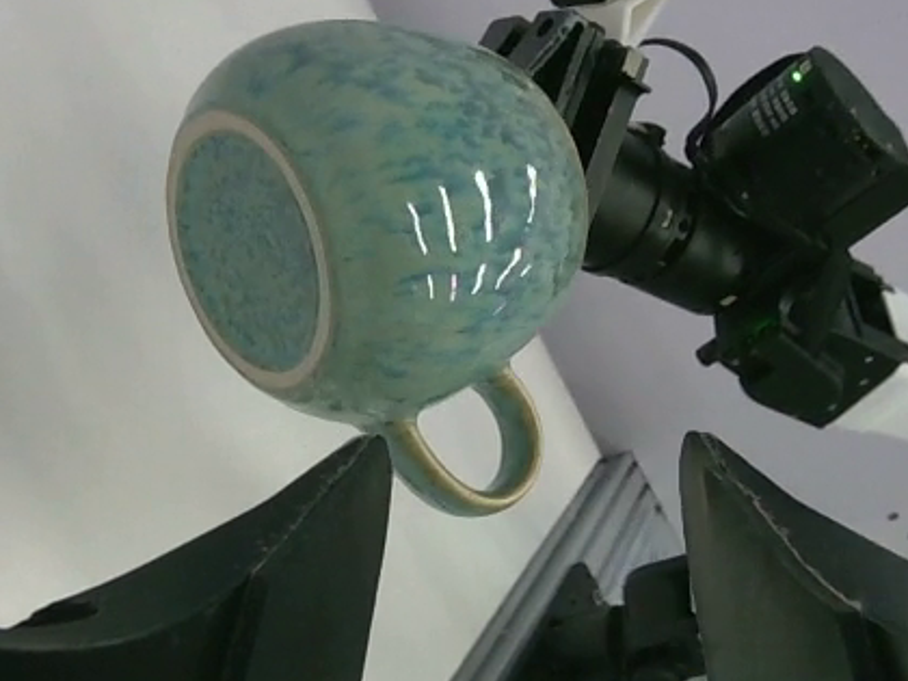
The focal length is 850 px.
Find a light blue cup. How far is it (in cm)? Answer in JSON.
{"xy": [377, 193], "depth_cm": 18.7}
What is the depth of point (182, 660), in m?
0.065
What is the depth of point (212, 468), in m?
0.482
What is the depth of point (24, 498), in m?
0.387
